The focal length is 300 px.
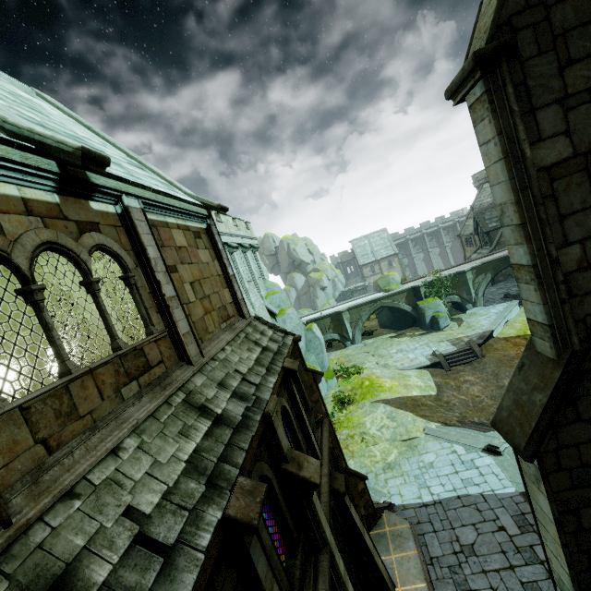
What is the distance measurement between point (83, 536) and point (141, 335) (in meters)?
3.34

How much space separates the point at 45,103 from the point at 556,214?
1395 cm

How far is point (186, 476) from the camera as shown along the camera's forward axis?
13.5 feet

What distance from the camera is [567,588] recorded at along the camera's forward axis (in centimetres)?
598

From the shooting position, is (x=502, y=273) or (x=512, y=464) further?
(x=502, y=273)

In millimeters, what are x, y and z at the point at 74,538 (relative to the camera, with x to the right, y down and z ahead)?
(-2175, 2393, 2906)

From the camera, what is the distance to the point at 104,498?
3.35m

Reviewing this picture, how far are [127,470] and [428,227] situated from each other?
242ft

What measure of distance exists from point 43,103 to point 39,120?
4238 millimetres

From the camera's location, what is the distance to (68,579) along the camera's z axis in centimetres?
265

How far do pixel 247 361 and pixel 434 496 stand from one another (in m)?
11.9

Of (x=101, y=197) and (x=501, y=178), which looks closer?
(x=501, y=178)

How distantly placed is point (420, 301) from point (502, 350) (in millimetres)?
10373

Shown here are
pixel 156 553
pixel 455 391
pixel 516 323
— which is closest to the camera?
pixel 156 553

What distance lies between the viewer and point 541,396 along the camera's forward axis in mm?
5215

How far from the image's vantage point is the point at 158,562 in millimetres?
3070

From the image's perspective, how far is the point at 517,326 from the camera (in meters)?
28.5

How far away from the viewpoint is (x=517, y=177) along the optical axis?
4.71m

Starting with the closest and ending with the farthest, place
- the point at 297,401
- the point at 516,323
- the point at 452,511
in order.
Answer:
the point at 297,401 < the point at 452,511 < the point at 516,323

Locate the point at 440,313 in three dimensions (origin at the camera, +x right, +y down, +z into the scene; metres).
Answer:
(15.79, 1.97, 32.28)

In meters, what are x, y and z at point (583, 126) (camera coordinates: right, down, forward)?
(4.29, -2.52, 4.40)

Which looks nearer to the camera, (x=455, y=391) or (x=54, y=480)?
(x=54, y=480)

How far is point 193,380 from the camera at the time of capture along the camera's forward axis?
599cm
